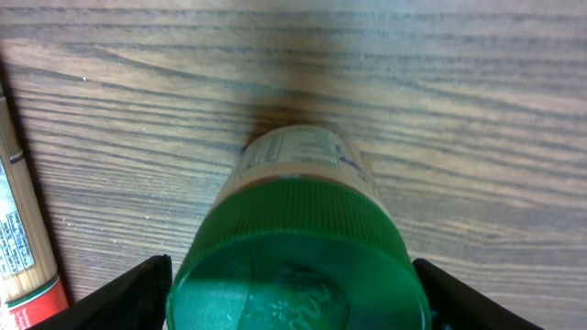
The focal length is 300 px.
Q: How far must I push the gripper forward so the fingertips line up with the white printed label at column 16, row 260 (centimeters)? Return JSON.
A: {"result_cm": 4.4}
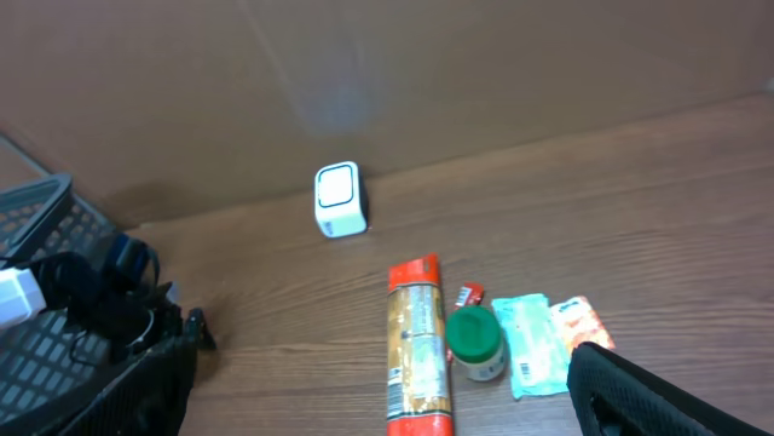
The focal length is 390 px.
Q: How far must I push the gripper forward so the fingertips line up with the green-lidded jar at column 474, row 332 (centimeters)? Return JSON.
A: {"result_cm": 29.6}
